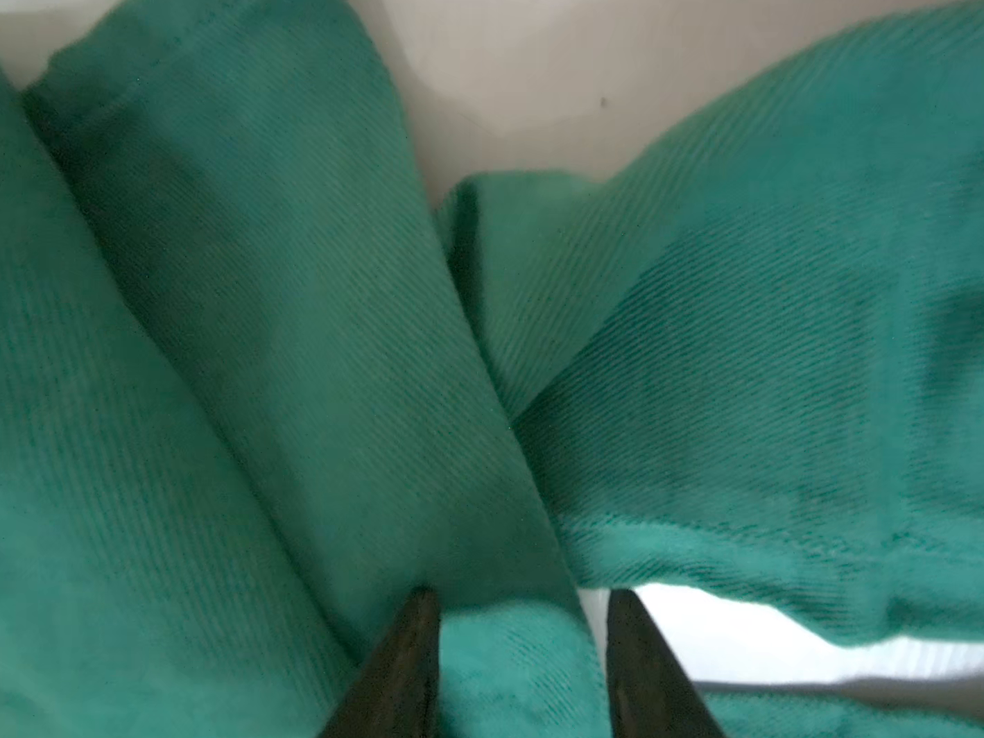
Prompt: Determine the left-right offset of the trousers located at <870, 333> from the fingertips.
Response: 7.0 cm right or so.

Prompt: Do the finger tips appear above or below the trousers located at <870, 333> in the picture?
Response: The finger tips appear below the trousers located at <870, 333> in the picture.

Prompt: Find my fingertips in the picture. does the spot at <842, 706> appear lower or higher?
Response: The spot at <842, 706> is lower in the picture.

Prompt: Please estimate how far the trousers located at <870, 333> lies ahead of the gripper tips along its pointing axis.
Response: 2.2 cm in the pointing direction.

